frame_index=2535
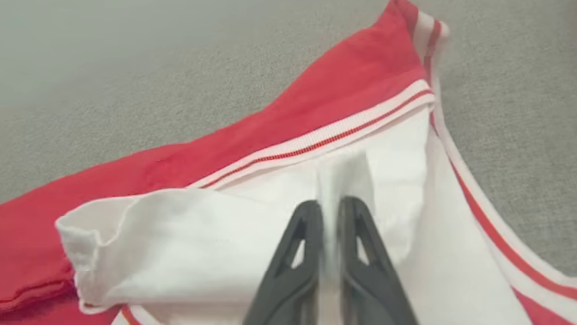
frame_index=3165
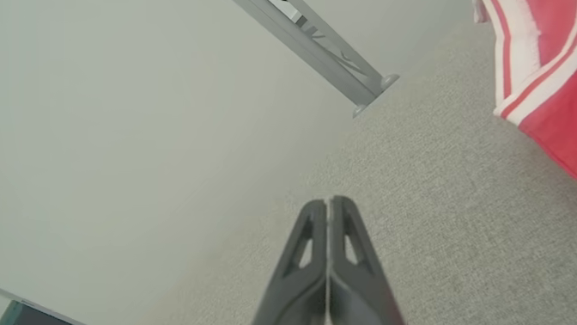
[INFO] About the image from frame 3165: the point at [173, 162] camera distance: 32.4 inches.
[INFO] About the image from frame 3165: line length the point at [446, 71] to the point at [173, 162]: 24.2 inches.
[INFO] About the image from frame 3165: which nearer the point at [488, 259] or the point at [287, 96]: The point at [488, 259].
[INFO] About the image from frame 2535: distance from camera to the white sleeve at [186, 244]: 5.8 inches.
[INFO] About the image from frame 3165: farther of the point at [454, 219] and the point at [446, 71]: The point at [446, 71].
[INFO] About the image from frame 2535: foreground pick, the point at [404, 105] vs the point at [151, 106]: The point at [404, 105].
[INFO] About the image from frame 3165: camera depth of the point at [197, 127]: 30.7 inches.
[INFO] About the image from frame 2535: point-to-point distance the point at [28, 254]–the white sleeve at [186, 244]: 3.9 inches.
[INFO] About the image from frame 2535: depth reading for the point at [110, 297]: 6.1 inches.
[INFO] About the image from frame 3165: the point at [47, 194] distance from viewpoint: 33.6 inches.
